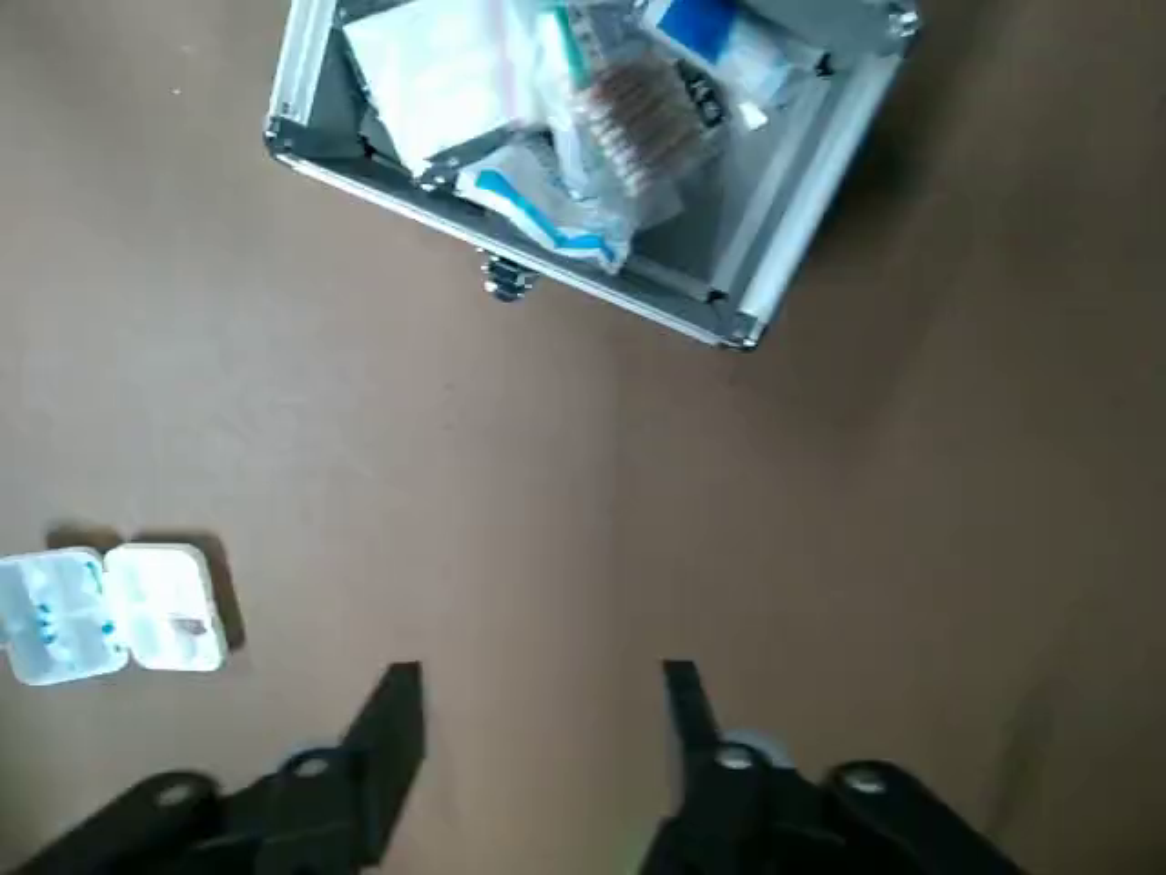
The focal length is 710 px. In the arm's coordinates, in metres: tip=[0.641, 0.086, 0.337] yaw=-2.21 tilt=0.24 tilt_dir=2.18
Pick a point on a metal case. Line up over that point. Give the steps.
Metal case: pixel (705, 274)
Going straight down, the gripper lands at: (611, 356)
Gap right in the image ≈ 0.059 m
Gap up in the image ≈ 0.054 m
Image right, in the arm's axes = (cos(yaw), sin(yaw)) = (cos(-2.21), sin(-2.21)) = (-0.597, -0.803)
Image up, in the arm's axes = (-sin(yaw), cos(yaw)) = (0.803, -0.597)
Move = gap right × image right + gap up × image up = 0.059 × (-0.597, -0.803) + 0.054 × (0.803, -0.597) = (0.008, -0.080) m
New position = tip + move = (0.641, 0.086) + (0.008, -0.080) = (0.649, 0.006) m
Length of the move = √(0.008² + (-0.080)²) = 0.080 m
Lined up already (within 0.02 m)? 0.080 ≥ 0.02, so no
